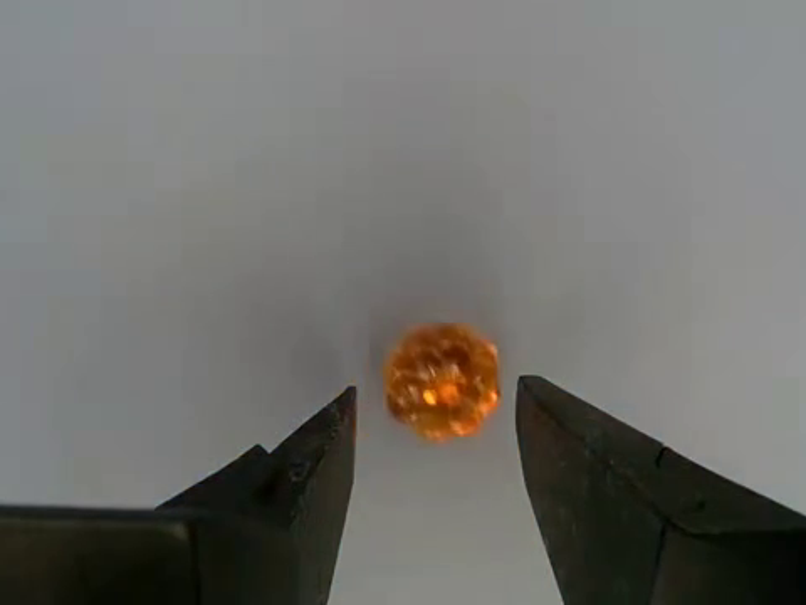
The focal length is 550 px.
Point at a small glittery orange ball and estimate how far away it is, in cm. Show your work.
Position in the image: (444, 382)
Edges: (441, 323), (441, 441)
Size in the image = 441 - 323 = 118 px
Actual size ~ 2.5 cm
Depth = focal length * actual size / size in the image = 550 * 2.5 / 118 = 11.7 cm
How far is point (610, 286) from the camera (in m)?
0.121
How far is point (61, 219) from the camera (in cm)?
10.5
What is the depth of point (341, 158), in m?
0.109
